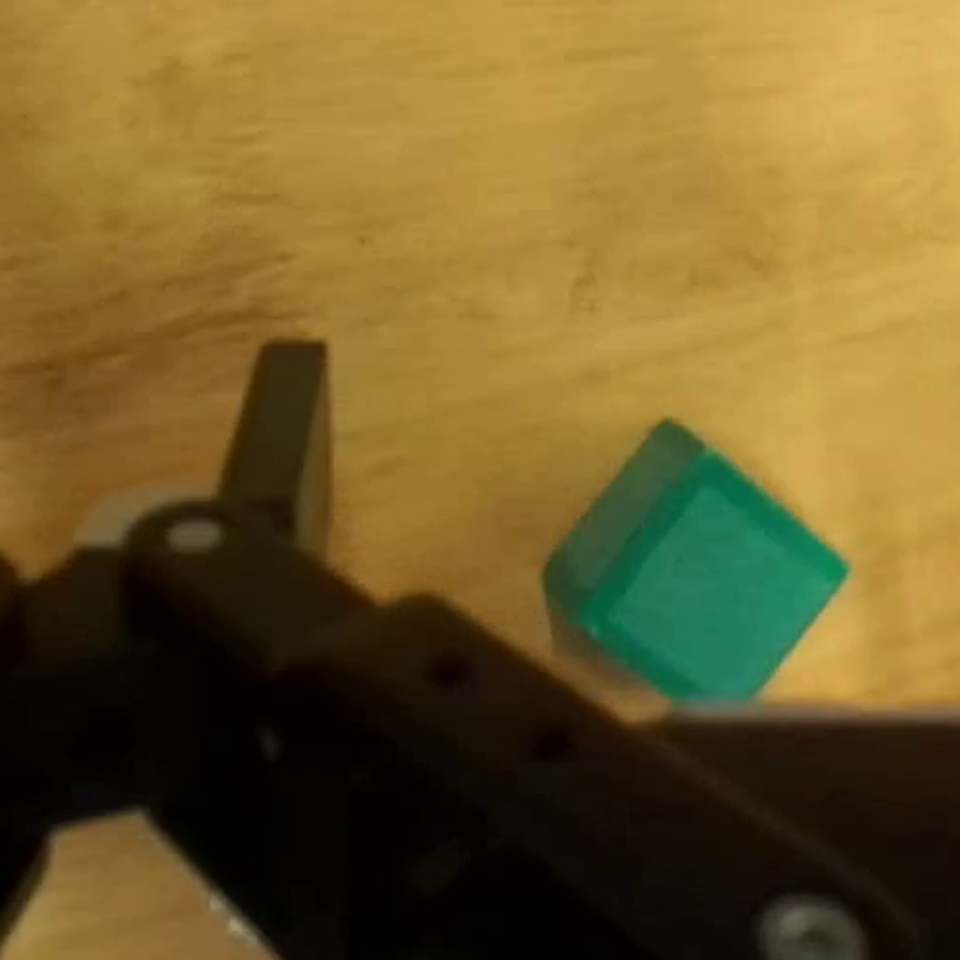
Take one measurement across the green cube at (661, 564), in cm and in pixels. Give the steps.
Real size ≈ 3.7 cm
Edge pixels: (587, 507), (784, 660)
Size in the image = sqrt((784 - 587)^2 + (660 - 507)^2) = 249 px
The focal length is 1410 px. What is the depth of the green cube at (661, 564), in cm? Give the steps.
Distance = focal length * real size / size in the image = 1410 * 3.7 / 249 = 21.0 cm
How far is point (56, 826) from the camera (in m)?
0.116
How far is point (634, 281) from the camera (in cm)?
22.6
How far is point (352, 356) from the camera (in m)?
0.220
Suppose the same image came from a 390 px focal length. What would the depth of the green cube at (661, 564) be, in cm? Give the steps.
Distance = focal length * real size / size in the image = 390 * 3.7 / 249 = 5.8 cm
